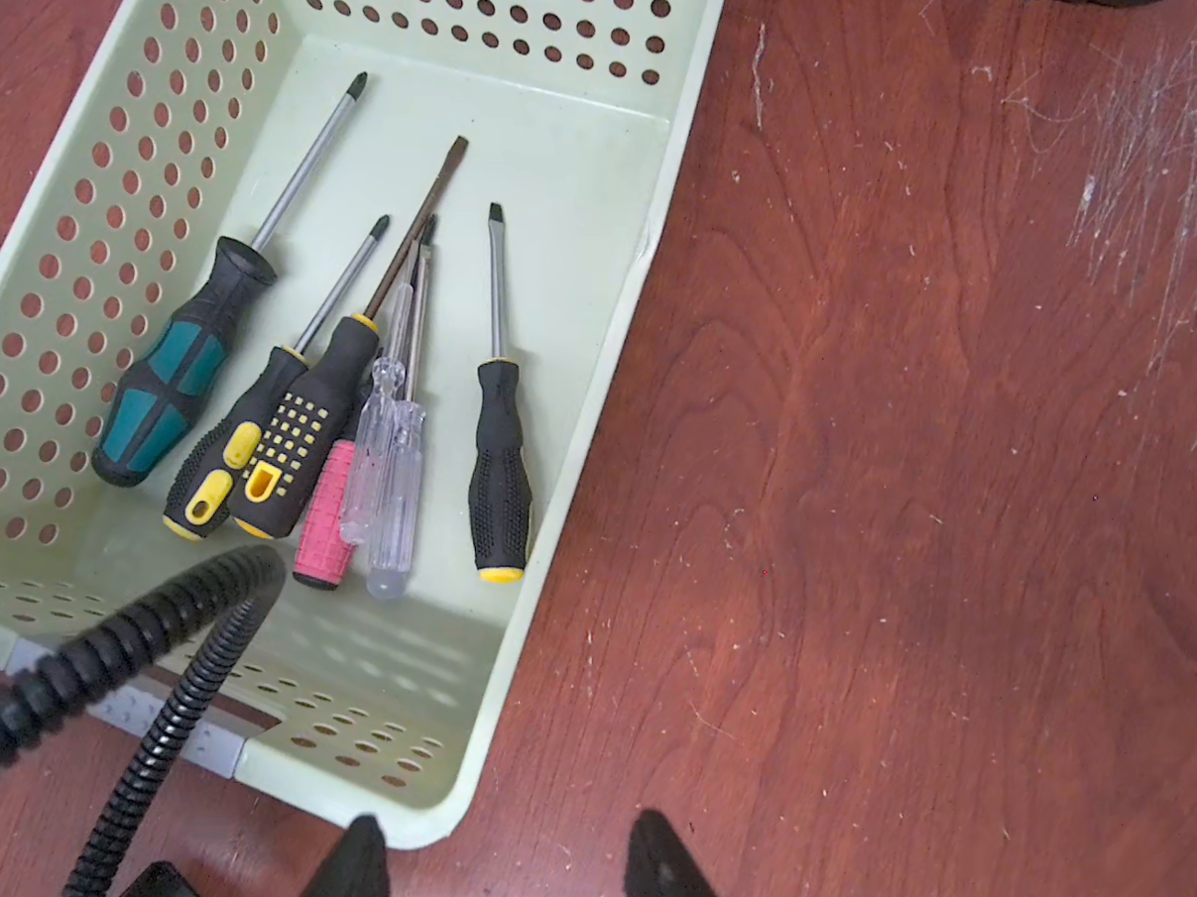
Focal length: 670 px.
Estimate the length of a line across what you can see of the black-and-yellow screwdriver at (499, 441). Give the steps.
True size: about 15.7 cm
Opposite edges: (499, 205), (499, 582)
Size in pixels = 582 - 205 = 377 px
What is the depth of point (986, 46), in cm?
29.7
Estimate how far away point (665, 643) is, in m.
0.259
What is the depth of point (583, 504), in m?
0.273
